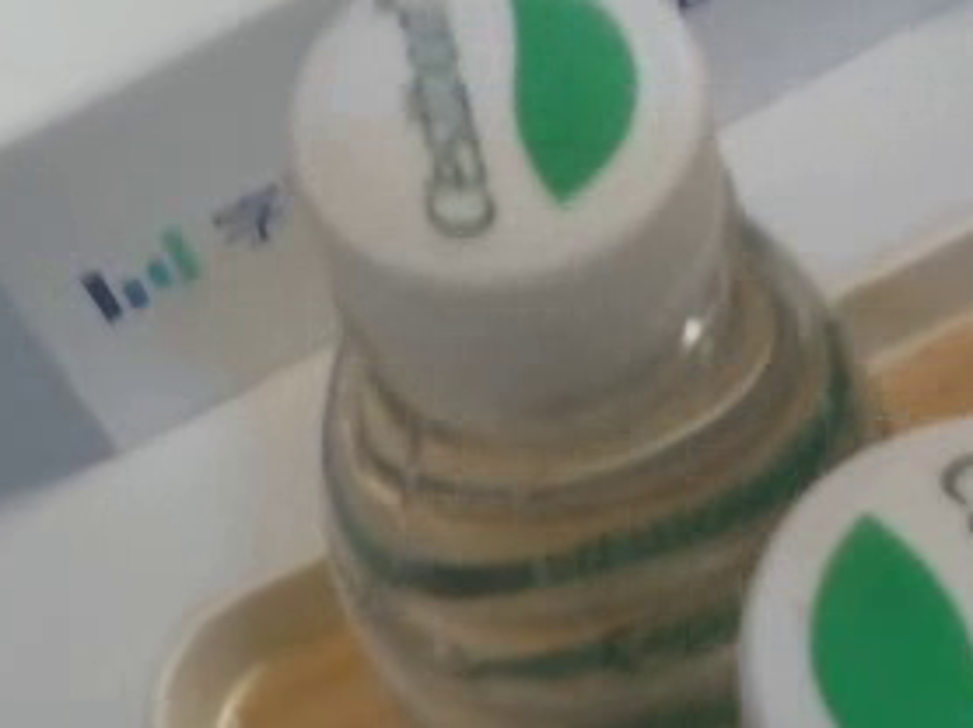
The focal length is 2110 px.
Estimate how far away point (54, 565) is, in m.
0.370
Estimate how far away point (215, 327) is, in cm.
36.9
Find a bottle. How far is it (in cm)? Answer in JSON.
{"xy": [593, 383], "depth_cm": 16.1}
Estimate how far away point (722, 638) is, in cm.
19.0
